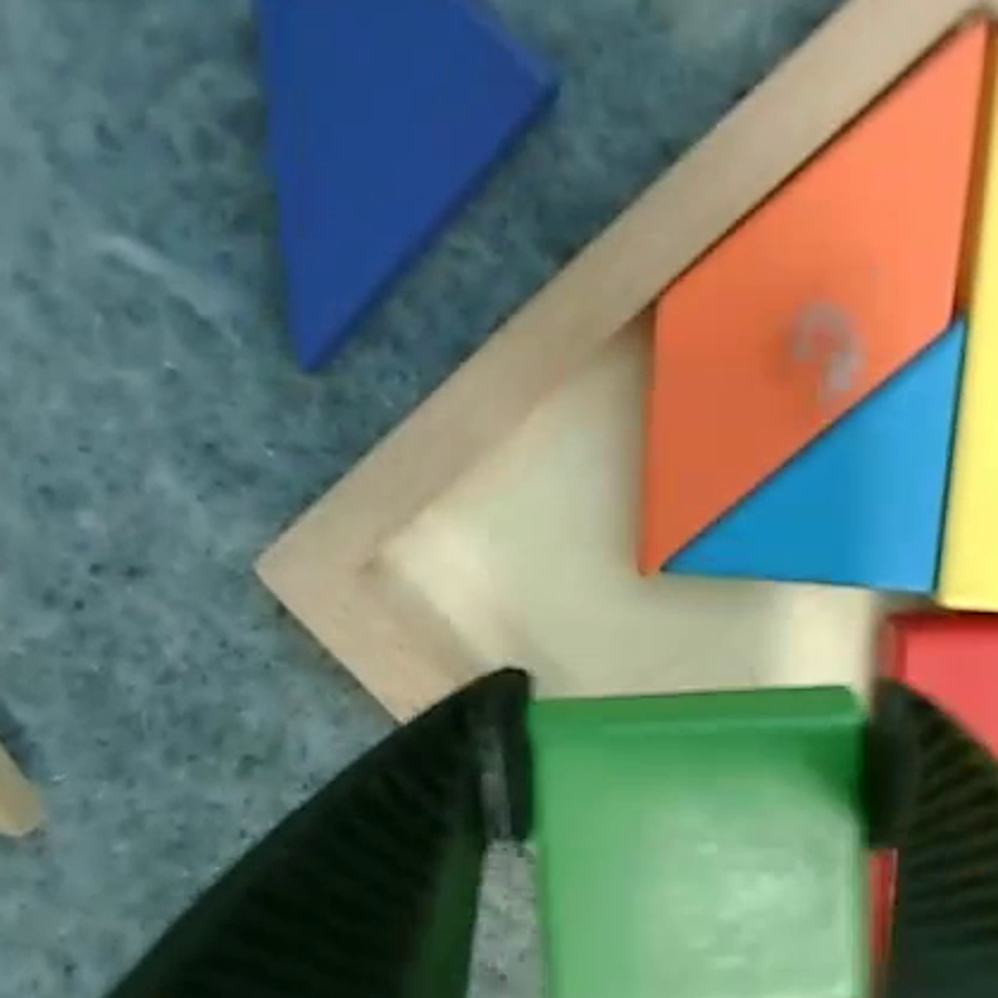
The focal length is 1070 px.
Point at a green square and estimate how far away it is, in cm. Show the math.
Pixel: (701, 820)
Edges: (539, 857), (863, 844)
Span in the image = √((863 - 539)² + (857 - 844)²) = 324 px
Actual span ≈ 3.4 cm
Depth = focal length × actual span / span in the image = 1070 × 3.4 / 324 = 11.2 cm
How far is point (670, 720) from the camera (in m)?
0.110
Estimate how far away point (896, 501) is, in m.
0.133
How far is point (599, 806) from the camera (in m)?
0.112
